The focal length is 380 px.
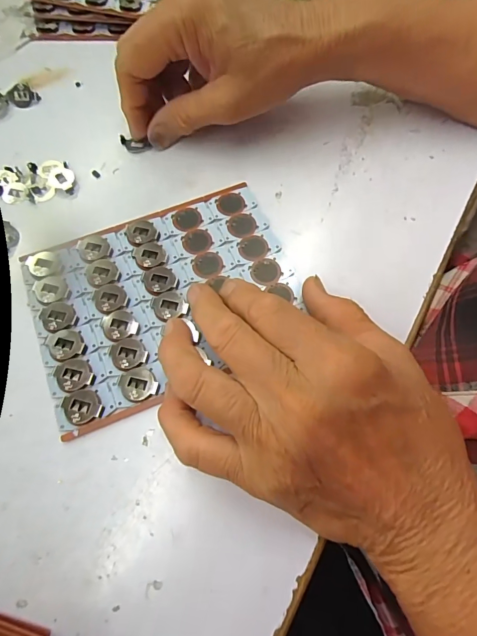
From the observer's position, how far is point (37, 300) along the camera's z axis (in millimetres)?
222

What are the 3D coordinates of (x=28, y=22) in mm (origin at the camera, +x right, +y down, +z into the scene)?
(-174, -245, 318)

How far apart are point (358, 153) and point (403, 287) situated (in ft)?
0.351

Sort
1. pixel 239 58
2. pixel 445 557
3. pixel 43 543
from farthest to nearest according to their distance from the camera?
1. pixel 239 58
2. pixel 43 543
3. pixel 445 557

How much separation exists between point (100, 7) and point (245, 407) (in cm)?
34.3

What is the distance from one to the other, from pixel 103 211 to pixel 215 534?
0.201 metres

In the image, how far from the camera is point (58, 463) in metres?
0.192

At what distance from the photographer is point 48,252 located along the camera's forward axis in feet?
0.765

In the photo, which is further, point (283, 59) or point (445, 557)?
point (283, 59)

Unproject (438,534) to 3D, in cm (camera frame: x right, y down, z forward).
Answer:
(8.0, 8.7, 15.4)

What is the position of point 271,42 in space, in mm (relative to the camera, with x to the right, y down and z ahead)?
(18, -153, 213)

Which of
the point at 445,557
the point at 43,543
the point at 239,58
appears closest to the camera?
the point at 445,557

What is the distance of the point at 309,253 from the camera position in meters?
0.238

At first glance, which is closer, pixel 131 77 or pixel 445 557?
pixel 445 557

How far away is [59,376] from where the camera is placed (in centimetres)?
20.4

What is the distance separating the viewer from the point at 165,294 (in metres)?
0.222

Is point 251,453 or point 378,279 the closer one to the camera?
point 251,453

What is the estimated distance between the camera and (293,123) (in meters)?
0.279

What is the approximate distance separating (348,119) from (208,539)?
0.286 m

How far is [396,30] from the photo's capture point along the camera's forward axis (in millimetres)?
218

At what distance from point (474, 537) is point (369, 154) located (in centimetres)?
23.3

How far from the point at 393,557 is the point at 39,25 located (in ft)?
1.443

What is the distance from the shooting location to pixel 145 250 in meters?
0.233
